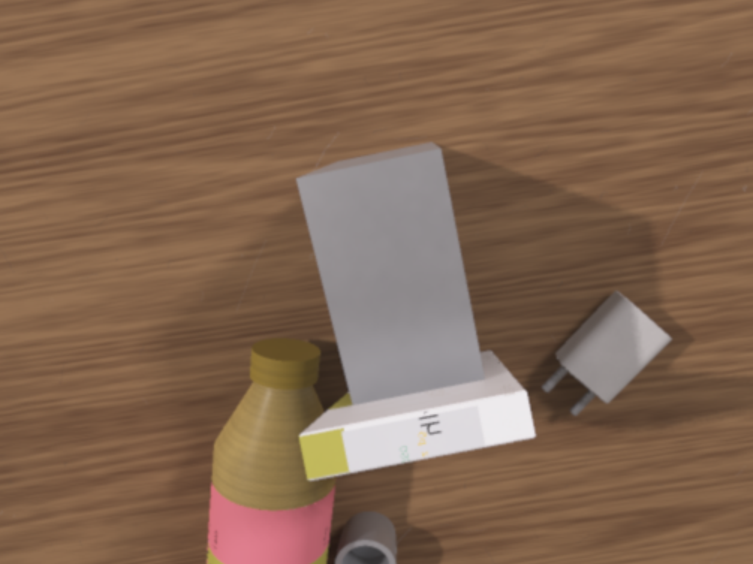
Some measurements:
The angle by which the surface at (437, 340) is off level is 0 deg.
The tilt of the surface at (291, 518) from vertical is 63 deg.
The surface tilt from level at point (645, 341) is 0 deg.
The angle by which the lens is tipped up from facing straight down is 13 deg.
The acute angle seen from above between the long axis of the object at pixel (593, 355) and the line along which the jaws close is 50 deg.
